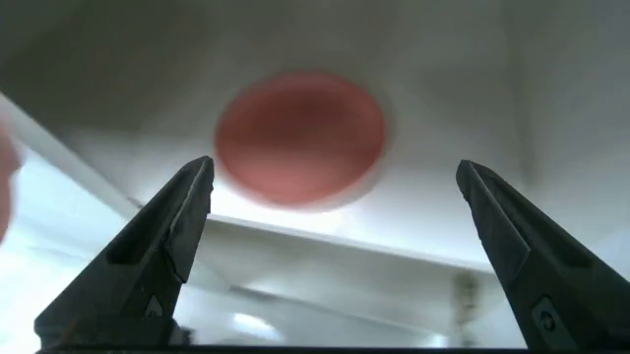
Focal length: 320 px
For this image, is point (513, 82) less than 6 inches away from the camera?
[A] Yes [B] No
B
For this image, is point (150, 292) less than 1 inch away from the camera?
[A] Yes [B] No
B
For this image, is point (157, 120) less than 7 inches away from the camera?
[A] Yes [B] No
B
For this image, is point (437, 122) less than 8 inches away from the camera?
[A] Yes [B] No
B
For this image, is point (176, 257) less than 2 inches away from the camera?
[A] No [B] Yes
A
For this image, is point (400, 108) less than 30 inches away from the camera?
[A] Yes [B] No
A
